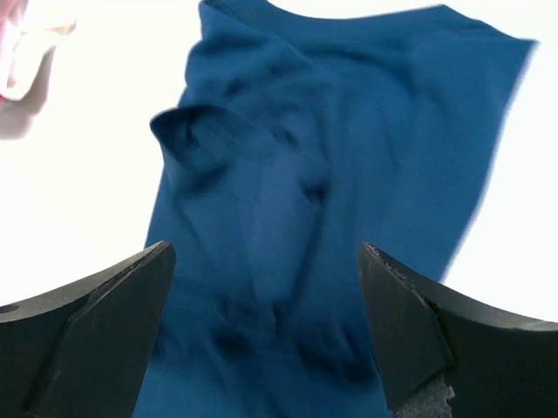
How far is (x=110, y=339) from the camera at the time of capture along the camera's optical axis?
93mm

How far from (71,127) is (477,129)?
1.054 feet

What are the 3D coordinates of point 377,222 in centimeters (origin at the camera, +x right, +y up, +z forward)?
(6.1, -0.5, 21.4)

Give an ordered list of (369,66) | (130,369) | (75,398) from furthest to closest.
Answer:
(369,66) → (130,369) → (75,398)

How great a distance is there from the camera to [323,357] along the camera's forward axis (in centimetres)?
21.2

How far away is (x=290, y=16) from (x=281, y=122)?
0.085 m

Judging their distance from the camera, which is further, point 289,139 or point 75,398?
point 289,139

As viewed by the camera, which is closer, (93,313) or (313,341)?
(93,313)

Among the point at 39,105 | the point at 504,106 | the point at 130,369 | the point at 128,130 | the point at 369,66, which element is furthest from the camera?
the point at 39,105

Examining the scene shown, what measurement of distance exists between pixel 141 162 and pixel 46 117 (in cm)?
11.8

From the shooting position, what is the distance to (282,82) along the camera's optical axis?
0.248 meters

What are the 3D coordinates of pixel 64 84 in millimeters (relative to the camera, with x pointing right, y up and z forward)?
(-198, 120, 312)

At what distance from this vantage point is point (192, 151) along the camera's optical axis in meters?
0.257

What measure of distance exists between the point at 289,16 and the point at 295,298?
208mm

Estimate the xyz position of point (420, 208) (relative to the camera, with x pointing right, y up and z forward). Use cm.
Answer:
(8.7, 0.4, 21.0)

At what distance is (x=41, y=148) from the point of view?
30.7cm

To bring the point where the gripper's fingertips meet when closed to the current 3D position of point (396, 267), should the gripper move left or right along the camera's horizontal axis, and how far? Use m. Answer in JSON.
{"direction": "right", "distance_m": 0.045}

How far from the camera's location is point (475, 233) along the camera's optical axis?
205 millimetres

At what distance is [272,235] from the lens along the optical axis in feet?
0.748

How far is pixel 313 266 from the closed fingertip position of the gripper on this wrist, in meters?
0.080

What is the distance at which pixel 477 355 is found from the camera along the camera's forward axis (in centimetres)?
6.1

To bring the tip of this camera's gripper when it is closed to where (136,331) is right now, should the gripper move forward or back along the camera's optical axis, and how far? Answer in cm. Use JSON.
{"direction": "back", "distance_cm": 3.9}

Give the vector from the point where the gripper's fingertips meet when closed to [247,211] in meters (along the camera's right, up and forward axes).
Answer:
(-0.016, 0.019, 0.089)

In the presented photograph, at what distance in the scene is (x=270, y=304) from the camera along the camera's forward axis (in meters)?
0.224

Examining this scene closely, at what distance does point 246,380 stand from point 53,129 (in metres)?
0.274

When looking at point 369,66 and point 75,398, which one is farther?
point 369,66

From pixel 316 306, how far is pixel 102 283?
14.8 cm
